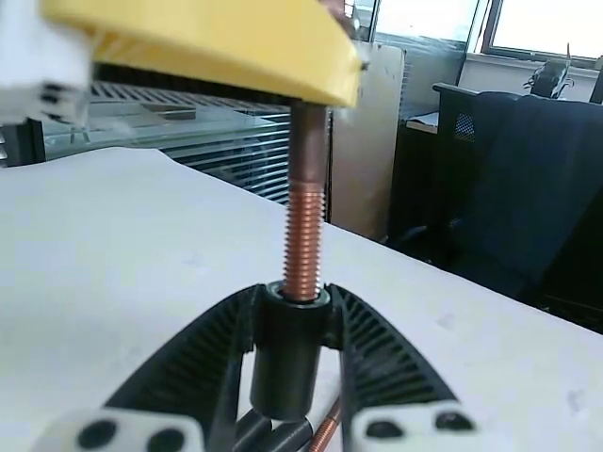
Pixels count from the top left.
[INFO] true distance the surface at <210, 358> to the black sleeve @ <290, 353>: 3.3 cm
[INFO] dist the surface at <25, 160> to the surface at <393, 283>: 57.9 cm
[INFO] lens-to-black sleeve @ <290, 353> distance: 12.5 cm
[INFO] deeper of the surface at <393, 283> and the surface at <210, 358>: The surface at <393, 283>
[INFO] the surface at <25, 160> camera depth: 64.7 cm
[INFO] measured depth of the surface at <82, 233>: 47.2 cm
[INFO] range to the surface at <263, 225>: 55.2 cm
